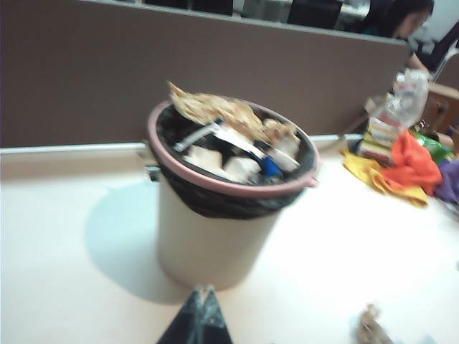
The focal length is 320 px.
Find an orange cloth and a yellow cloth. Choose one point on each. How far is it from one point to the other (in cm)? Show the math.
Orange cloth: at (414, 168), depth ≈ 94.2 cm
Yellow cloth: at (367, 170), depth ≈ 97.0 cm
Difference in the image plane ≈ 12.4 cm
Depth difference = 97.0 − 94.2 = 2.8 cm
Total distance = √(difference in the image plane² + depth difference²) = √(12.4² + 2.8²) = 12.7 cm
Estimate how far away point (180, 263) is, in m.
0.526
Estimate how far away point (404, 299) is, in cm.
63.0
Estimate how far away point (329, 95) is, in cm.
97.1
